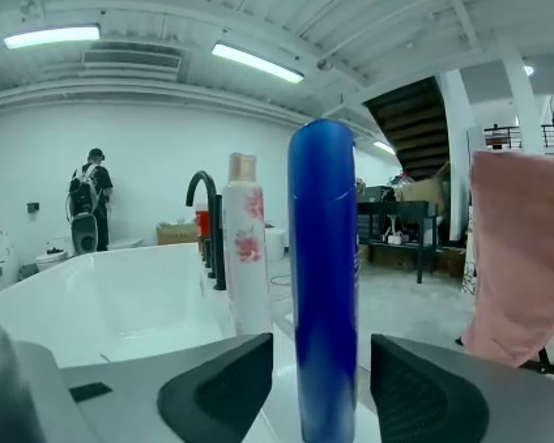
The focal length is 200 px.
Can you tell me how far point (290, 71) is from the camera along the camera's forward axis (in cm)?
224.6

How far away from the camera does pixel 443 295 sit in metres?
1.26

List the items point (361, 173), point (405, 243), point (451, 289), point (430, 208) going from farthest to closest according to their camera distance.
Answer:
point (361, 173) > point (405, 243) > point (430, 208) > point (451, 289)

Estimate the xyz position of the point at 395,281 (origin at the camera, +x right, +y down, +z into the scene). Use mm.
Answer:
(1233, 636, 1774)

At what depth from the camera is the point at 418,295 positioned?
53.73 inches

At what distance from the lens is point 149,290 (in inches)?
40.05

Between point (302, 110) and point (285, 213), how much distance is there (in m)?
2.20

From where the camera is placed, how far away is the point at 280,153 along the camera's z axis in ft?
12.78

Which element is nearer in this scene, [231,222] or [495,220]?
[231,222]

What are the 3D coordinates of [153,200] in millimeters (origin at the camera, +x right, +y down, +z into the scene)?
(-1838, -320, 2803)

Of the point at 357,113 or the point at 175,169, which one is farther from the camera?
the point at 357,113

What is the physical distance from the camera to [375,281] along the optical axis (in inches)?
72.96

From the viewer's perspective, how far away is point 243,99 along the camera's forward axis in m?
2.96

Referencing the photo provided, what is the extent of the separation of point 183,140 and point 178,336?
297.0 centimetres

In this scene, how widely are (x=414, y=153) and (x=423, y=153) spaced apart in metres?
0.20

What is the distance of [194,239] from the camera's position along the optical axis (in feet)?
7.74

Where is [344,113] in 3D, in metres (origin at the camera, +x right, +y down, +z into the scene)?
(1.281, -2.228, 3.582)

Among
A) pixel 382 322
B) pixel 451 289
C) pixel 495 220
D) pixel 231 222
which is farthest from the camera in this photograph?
pixel 451 289

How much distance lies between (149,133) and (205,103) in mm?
992

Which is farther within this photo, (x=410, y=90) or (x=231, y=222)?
(x=410, y=90)

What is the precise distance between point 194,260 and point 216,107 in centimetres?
291.8

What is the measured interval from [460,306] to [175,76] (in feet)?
13.56

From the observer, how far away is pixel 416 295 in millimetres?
1384
